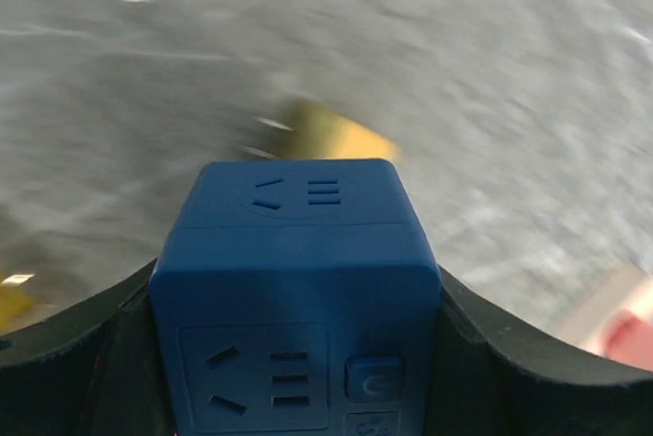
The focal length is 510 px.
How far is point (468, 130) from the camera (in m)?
0.267
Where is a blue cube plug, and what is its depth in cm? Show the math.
Pixel: (296, 311)
Opposite edges: (156, 319), (437, 307)
Size in the image = √((437 − 156)² + (319 − 307)²) = 281 px
Real size ≈ 5.6 cm
Depth = focal length × real size / size in the image = 510 × 5.6 / 281 = 10.2 cm
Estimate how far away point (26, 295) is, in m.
0.197
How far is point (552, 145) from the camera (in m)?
0.302
